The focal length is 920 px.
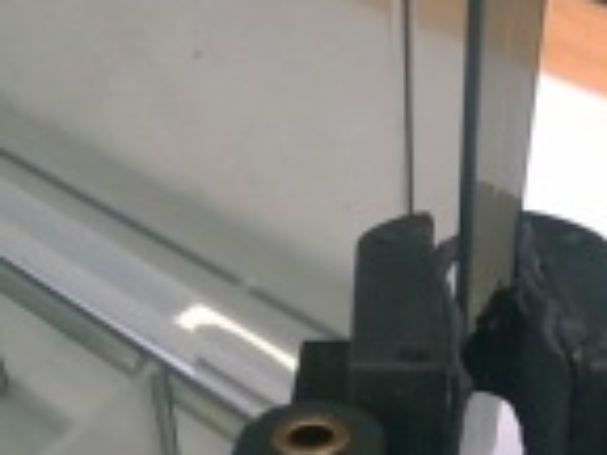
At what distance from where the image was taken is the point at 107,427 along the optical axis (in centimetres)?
13.4

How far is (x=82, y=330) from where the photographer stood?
0.512 ft

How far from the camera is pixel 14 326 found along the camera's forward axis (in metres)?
0.175

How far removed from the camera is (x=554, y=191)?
0.249 metres
